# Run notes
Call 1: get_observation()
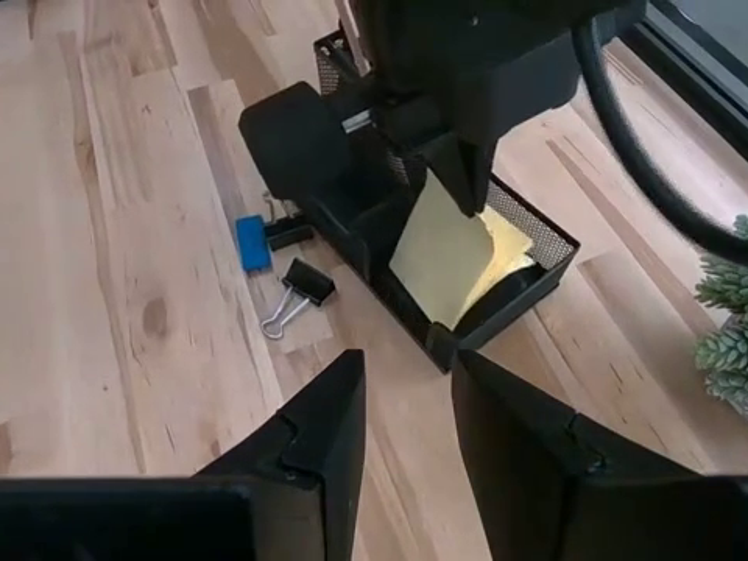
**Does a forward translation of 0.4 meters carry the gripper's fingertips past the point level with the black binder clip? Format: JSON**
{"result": true}

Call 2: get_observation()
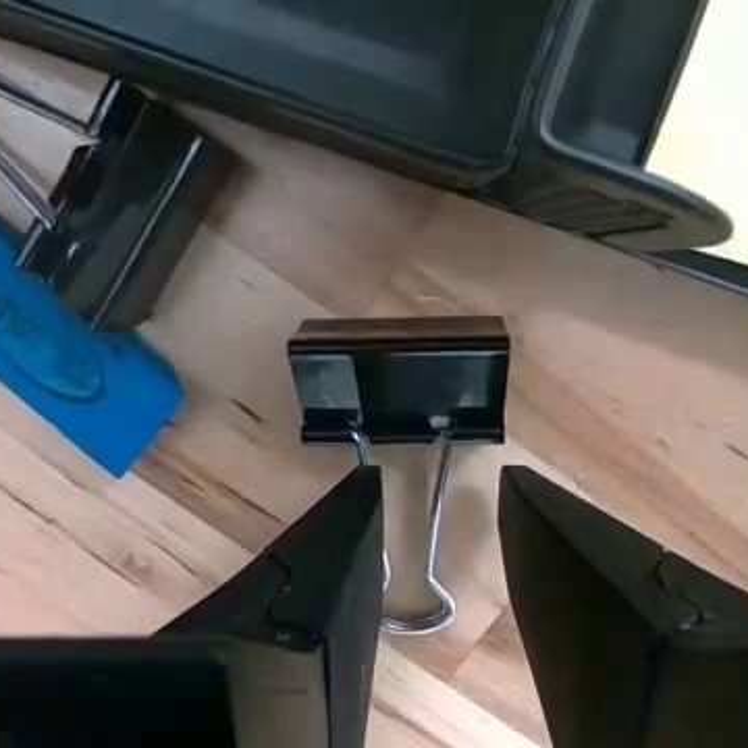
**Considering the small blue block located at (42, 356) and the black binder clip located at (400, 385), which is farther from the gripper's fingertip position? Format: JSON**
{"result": "small blue block"}

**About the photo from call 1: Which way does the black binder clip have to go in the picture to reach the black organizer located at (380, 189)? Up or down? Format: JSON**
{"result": "up"}

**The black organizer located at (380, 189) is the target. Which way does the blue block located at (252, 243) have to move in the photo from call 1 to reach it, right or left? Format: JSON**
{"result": "right"}

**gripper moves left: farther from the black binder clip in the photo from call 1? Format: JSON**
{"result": false}

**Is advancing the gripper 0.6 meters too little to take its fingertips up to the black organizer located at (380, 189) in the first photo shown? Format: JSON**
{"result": false}

